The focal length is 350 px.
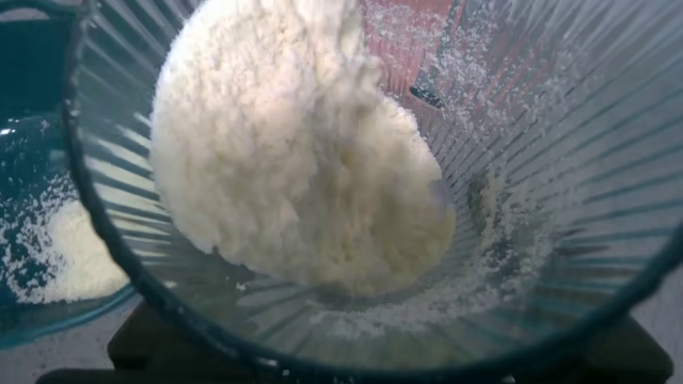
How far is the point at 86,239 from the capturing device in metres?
0.244

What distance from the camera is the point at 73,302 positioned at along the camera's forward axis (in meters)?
0.225

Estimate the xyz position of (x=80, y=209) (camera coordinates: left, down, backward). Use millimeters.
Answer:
(191, 10, -253)

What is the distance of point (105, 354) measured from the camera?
0.716ft

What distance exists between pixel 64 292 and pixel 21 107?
0.149 metres

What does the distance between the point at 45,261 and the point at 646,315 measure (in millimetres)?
447

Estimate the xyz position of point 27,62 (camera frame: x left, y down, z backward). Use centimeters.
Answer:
(21.2, -9.1, -23.3)

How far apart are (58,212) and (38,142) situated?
0.212 ft

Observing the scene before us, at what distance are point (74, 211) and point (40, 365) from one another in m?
0.102

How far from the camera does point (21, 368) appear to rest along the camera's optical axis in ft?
0.692

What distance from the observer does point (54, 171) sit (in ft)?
0.865

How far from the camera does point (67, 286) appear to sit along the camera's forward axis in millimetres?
229

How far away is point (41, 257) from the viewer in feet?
0.777

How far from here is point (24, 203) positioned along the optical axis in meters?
0.251

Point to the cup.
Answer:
[555,160]
